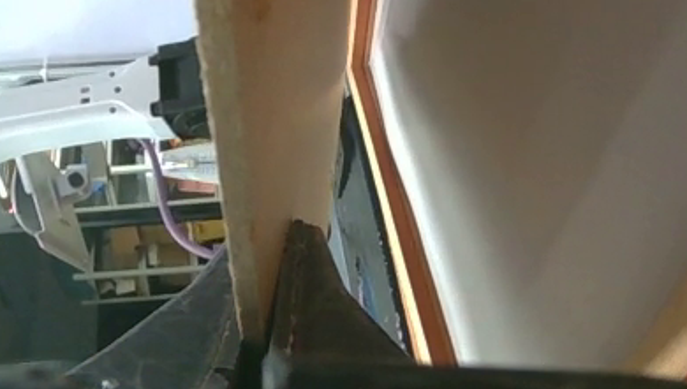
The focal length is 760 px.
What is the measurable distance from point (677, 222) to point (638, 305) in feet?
0.099

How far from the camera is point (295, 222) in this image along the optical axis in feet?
0.416

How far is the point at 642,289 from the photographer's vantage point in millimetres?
207

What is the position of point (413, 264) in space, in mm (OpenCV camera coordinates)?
(36, 37, 404)

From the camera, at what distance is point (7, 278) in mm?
4903

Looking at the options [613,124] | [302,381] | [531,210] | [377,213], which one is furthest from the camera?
[377,213]

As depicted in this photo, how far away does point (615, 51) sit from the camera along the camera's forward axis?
0.687 feet

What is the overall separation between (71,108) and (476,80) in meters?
0.422

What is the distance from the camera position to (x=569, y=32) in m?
0.234

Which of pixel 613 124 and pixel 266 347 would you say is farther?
pixel 613 124

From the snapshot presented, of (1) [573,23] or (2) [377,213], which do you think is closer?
(1) [573,23]

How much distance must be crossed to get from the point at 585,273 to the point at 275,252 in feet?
0.509

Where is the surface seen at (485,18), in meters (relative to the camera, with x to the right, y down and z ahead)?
(0.056, -0.071, 0.302)

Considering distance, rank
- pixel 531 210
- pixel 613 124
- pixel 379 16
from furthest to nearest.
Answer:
pixel 379 16 > pixel 531 210 > pixel 613 124

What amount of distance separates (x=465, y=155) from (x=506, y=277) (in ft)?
0.206

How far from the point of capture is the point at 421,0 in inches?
15.34

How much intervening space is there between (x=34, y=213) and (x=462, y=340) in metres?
0.749

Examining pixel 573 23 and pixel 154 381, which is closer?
pixel 154 381

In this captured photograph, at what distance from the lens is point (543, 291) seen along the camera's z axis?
0.892 ft

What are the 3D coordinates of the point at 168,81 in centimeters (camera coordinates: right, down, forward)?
(-15.0, -9.6, 63.4)

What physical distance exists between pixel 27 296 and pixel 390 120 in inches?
198.29

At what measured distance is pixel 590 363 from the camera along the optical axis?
0.788 feet

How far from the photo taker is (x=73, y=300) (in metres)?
5.051
